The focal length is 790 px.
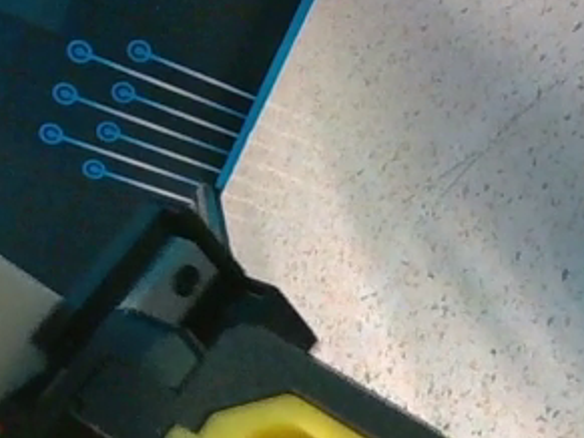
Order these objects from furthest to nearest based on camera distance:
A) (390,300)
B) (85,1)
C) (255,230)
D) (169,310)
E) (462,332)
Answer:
1. (85,1)
2. (255,230)
3. (390,300)
4. (462,332)
5. (169,310)

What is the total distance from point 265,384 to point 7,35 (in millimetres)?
574

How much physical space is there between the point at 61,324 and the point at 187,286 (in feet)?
0.075

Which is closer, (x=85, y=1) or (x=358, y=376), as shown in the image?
(x=358, y=376)

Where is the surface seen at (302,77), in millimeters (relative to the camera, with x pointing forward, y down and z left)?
(554, -94, -9)

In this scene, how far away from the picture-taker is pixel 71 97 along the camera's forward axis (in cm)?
66.2

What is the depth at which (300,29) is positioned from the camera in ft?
1.938

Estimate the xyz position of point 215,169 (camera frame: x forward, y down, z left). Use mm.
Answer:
(716, -41, 64)

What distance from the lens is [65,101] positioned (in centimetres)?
66.3

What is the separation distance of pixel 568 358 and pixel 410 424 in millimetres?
145

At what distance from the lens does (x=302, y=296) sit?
1.446ft

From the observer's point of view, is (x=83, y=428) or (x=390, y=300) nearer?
(x=83, y=428)

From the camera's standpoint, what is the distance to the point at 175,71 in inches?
26.18

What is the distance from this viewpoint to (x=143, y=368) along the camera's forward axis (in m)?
0.125

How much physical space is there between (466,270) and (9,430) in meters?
0.206

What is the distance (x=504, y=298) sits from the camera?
273 millimetres

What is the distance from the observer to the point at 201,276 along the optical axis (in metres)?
0.151

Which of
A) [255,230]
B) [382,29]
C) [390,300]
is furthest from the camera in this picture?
[255,230]

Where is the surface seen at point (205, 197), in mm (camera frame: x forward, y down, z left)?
(697, -16, 71)

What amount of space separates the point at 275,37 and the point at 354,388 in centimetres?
57.7

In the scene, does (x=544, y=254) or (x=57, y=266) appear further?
(x=57, y=266)

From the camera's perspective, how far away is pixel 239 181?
0.614 metres

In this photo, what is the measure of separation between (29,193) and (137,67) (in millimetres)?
143
